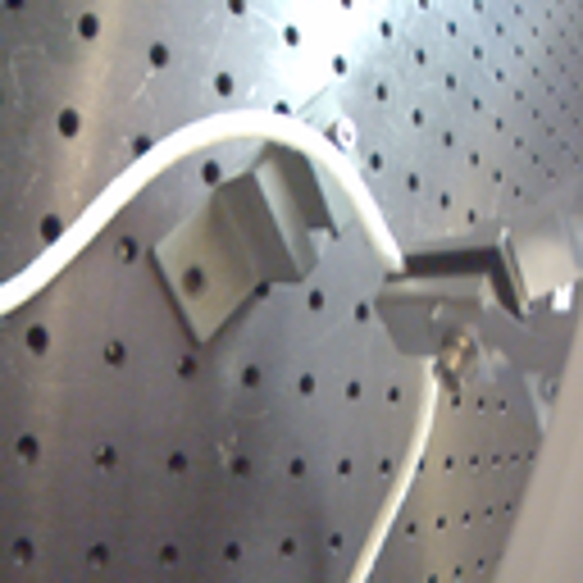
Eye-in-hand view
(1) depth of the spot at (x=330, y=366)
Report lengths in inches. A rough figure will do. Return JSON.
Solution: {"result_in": 7}
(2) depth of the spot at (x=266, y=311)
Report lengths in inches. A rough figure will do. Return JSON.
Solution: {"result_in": 7}
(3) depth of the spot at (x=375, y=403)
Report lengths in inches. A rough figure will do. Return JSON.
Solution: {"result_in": 8}
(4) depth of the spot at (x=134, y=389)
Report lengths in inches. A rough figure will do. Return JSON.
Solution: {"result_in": 6}
